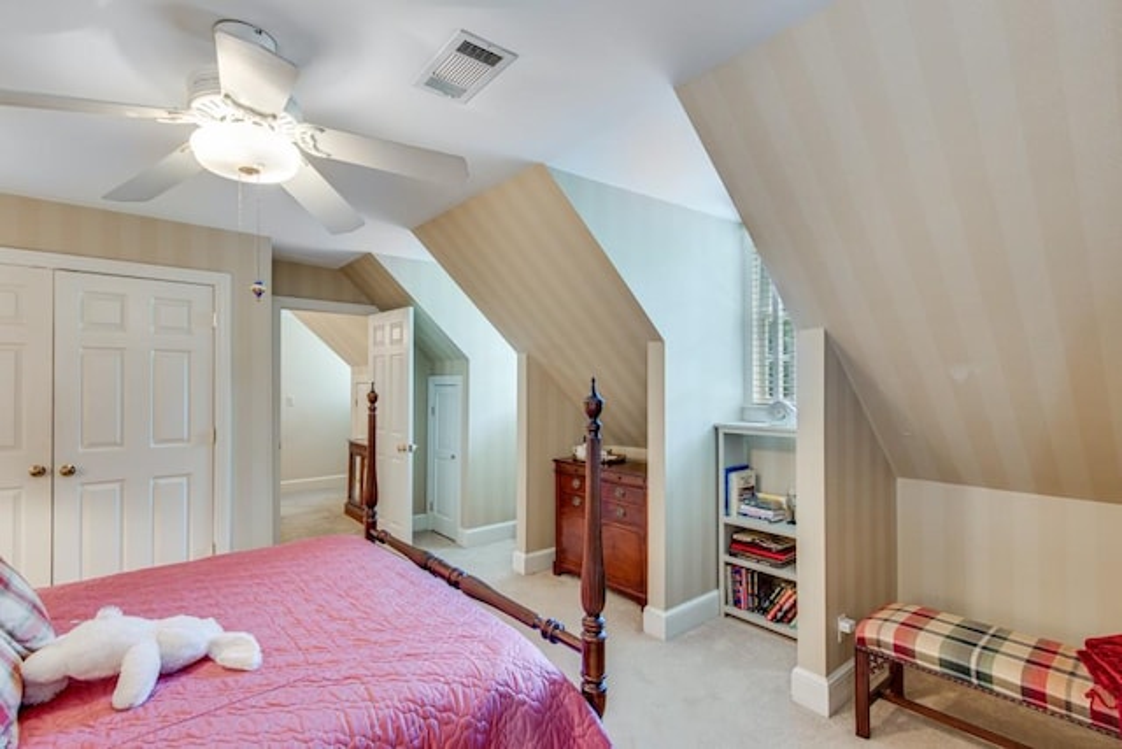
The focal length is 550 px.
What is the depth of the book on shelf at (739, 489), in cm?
337.7
